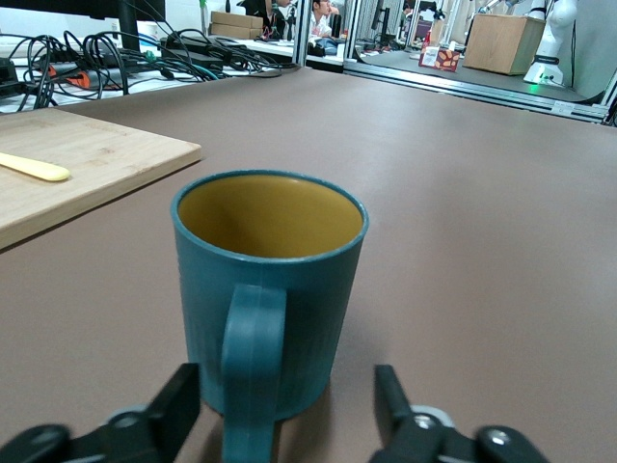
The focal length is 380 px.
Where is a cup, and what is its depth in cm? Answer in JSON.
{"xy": [289, 280], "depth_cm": 12.8}
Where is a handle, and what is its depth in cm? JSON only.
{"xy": [252, 366], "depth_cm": 11.3}
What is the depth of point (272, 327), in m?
0.12
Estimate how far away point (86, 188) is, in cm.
31.5
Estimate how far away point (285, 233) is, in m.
0.20
